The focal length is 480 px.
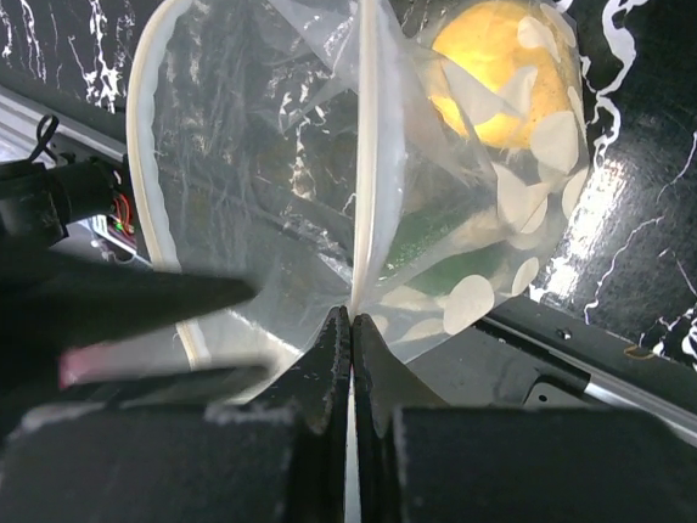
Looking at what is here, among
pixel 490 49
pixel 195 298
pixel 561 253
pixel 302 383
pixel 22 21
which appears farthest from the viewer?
pixel 22 21

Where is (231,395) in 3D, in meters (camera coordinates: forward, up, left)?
(0.155, -0.043, 0.038)

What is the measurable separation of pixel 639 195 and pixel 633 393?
0.15 meters

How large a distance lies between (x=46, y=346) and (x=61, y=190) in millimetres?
399

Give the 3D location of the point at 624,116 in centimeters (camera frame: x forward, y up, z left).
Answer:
(27.4, 8.5, -16.2)

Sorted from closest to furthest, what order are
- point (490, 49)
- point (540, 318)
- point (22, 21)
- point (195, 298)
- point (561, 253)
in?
1. point (195, 298)
2. point (490, 49)
3. point (561, 253)
4. point (540, 318)
5. point (22, 21)

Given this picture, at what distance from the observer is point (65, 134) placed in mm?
574

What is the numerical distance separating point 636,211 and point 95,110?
1.784 ft

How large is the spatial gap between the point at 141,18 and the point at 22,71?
248 millimetres

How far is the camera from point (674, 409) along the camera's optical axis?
0.33 meters

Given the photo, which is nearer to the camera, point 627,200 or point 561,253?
point 627,200

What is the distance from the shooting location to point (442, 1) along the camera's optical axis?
0.30 m

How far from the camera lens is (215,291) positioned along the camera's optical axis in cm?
17.0

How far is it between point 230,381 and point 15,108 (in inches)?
25.96

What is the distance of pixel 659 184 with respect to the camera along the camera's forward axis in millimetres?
277

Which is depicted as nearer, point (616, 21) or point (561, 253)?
point (616, 21)

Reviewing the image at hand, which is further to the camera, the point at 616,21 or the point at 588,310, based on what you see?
the point at 588,310

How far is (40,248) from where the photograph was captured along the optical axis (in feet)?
0.47

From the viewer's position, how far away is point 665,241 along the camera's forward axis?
28.6 centimetres

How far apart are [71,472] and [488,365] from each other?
0.38 meters

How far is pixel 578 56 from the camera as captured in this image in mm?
271

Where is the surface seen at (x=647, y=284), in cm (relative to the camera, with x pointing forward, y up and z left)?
(30.1, -1.4, -19.3)

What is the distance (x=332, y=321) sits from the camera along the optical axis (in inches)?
5.22
